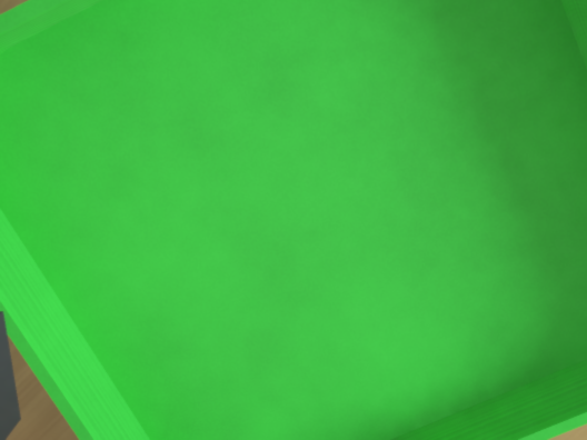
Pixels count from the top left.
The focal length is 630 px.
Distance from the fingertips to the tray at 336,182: 108 millimetres.
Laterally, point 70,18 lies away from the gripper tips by 81 millimetres left.
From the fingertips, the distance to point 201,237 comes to 119 millimetres.
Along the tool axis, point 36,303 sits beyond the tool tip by 97 millimetres.
